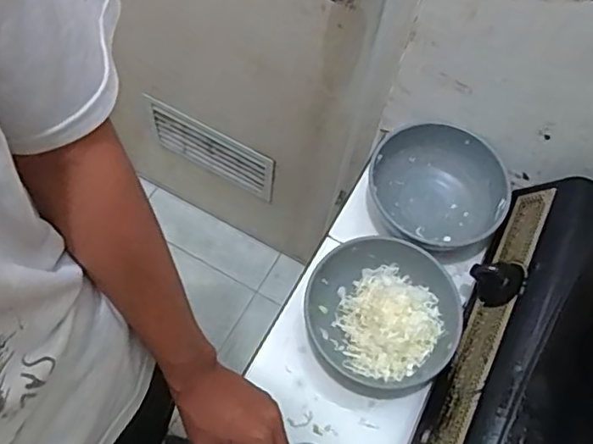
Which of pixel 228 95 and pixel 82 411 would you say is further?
pixel 228 95

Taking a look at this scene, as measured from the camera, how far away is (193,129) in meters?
1.277

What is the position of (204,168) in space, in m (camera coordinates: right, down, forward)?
(-0.215, -0.125, 1.374)

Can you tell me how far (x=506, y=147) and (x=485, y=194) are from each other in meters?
0.060

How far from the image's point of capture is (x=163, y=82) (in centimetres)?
119.8

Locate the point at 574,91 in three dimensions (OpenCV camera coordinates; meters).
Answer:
(0.275, -0.129, 0.585)

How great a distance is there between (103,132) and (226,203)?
3.540 ft

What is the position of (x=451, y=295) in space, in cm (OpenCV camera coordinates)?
(16.7, 7.9, 63.8)

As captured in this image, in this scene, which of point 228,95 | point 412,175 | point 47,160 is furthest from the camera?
point 228,95

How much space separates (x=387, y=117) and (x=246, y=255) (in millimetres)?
854

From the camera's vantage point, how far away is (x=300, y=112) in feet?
3.392

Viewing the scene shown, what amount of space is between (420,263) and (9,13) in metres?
0.480

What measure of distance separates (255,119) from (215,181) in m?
0.302

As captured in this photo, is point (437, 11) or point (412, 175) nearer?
point (437, 11)

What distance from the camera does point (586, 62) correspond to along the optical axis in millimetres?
552

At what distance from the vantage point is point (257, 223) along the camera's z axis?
4.682ft

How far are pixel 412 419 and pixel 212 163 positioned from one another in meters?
0.852

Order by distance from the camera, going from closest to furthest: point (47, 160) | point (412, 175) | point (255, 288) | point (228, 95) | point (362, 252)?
1. point (47, 160)
2. point (362, 252)
3. point (412, 175)
4. point (228, 95)
5. point (255, 288)

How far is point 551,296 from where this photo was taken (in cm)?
58.1

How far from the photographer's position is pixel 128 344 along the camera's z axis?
49.8cm

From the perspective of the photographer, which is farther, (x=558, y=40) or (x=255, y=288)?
(x=255, y=288)

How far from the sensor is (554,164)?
2.227ft

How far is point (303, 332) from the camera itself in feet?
2.163
